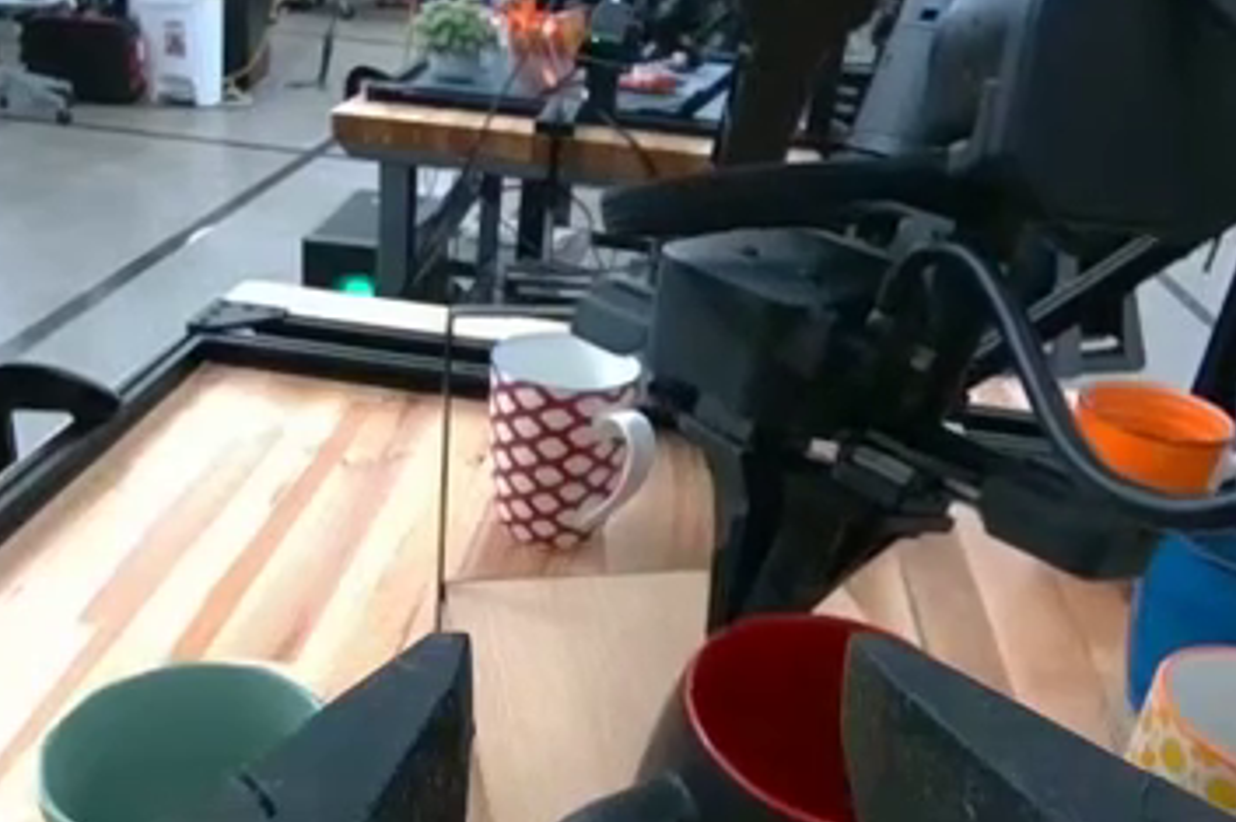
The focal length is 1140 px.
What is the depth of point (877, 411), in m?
0.306
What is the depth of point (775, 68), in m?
0.546
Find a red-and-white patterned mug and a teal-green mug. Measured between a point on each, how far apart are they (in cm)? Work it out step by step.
Red-and-white patterned mug: at (565, 431), depth ~ 61.9 cm
Teal-green mug: at (162, 767), depth ~ 38.6 cm
Gap across the image ~ 18.6 cm
Depth gap = 61.9 - 38.6 = 23.3 cm
Distance = sqrt(gap across the image**2 + depth gap**2) = sqrt(18.6**2 + 23.3**2) = 29.8 cm
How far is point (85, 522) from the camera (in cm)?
64.1
